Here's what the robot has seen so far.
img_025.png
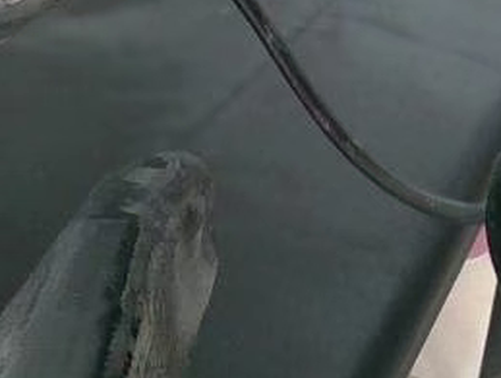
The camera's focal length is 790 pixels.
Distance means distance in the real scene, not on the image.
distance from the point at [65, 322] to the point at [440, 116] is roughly 274 mm
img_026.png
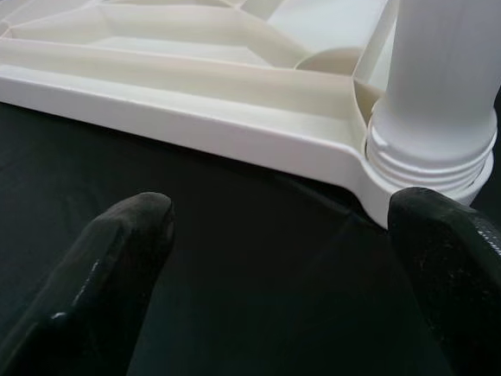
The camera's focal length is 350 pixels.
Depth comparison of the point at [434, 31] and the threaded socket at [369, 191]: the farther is the threaded socket at [369, 191].
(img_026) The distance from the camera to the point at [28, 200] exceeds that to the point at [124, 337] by 187 mm.
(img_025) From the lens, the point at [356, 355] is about 241 mm away.
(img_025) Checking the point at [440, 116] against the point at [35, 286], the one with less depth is the point at [35, 286].
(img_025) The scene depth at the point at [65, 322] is 67 mm.
